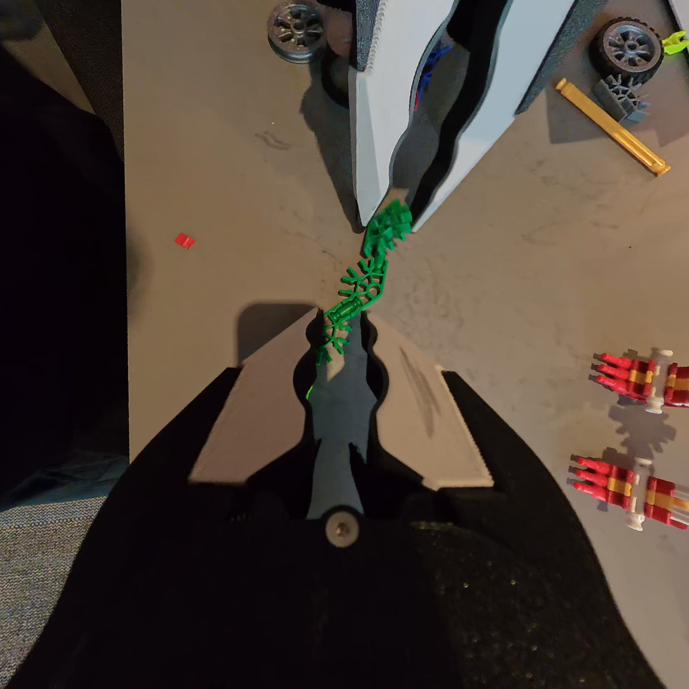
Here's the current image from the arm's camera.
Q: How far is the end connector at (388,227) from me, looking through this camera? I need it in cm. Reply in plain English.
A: The end connector at (388,227) is at a depth of 15.8cm.
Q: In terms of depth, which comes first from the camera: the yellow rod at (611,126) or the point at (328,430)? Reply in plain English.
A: Between the yellow rod at (611,126) and the point at (328,430), the one closer to the camera is the point at (328,430).
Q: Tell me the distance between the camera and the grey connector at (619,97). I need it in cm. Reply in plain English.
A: The distance between the lens and the grey connector at (619,97) is 18.3cm.
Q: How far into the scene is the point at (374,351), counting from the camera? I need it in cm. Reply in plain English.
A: Measured from the camera, the point at (374,351) is 10.5cm away.
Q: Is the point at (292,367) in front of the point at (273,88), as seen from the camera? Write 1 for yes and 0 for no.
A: 1
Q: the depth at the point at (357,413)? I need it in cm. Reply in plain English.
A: The depth of the point at (357,413) is 15.6cm.
